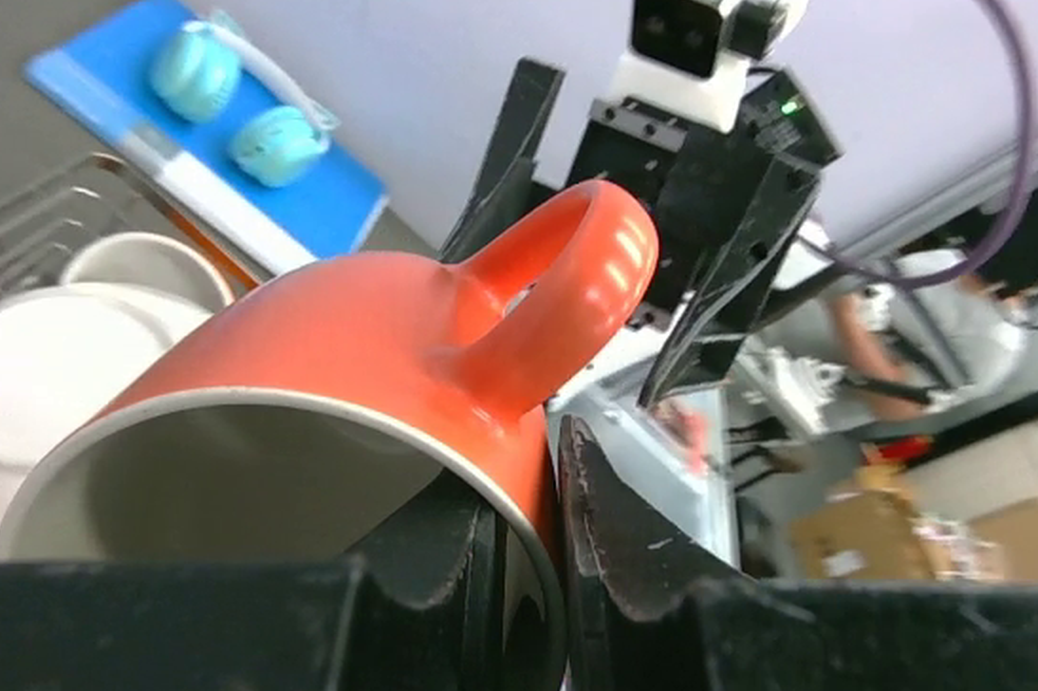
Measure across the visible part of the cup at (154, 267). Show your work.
Actual span ≈ 9.2 cm
Endpoints: (79, 253), (224, 280)
Apparent span = √((224 - 79)² + (280 - 253)²) = 147 px
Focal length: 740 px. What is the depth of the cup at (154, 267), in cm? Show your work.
Distance = focal length × actual span / apparent span = 740 × 9.2 / 147 = 46.3 cm
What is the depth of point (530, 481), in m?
0.106
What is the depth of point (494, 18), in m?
0.798
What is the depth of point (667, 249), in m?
0.343
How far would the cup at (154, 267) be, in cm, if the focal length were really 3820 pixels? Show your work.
Distance = focal length × actual span / apparent span = 3820 × 9.2 / 147 = 239.1 cm
